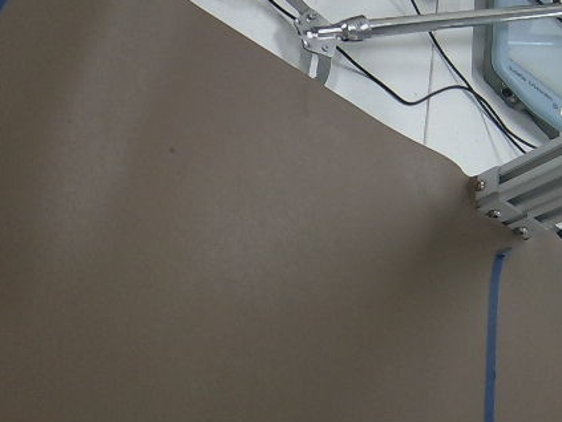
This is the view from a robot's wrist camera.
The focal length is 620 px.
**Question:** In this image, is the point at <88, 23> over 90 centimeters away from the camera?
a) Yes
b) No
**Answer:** b

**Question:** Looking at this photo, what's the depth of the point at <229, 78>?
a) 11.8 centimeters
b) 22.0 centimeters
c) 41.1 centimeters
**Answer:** c

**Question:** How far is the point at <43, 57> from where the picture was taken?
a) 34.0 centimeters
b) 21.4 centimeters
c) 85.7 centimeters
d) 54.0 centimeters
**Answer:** a

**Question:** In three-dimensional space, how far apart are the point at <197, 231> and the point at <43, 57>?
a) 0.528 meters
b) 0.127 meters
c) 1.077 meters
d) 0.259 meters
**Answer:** b

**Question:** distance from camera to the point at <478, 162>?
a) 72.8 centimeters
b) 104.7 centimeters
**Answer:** a

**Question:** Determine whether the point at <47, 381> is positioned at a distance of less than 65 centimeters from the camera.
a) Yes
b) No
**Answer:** a

